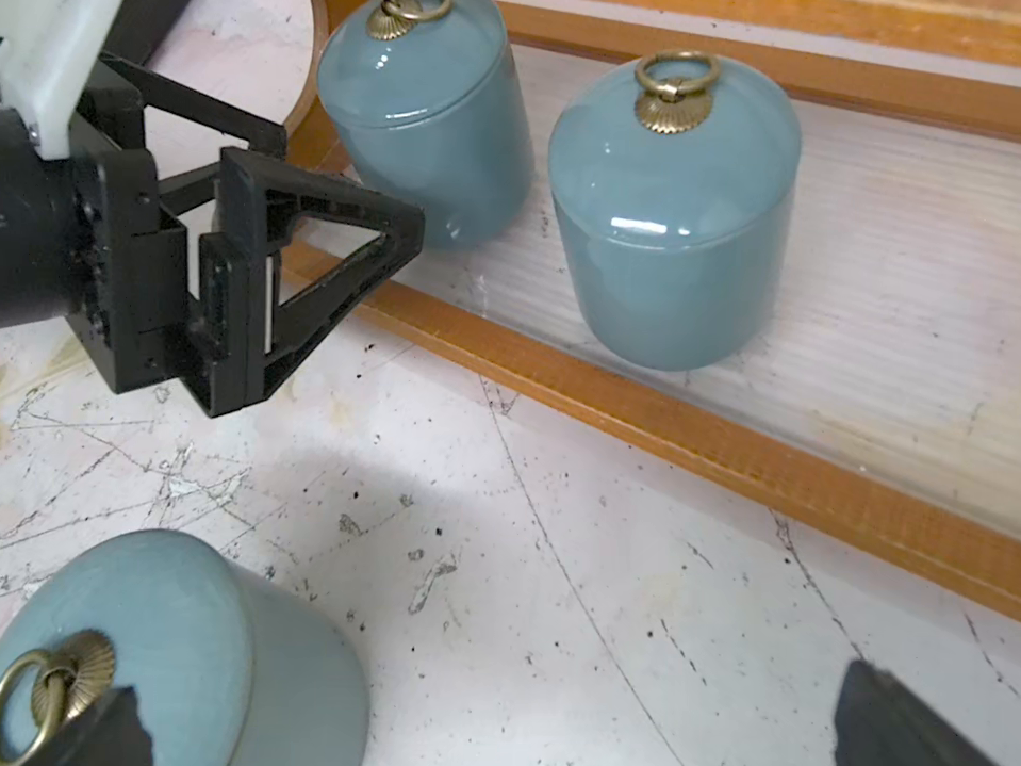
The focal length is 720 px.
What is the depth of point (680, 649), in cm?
23.1
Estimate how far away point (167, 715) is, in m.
0.17
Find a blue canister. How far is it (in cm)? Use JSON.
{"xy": [678, 142], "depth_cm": 20.3}
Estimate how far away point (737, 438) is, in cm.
23.9
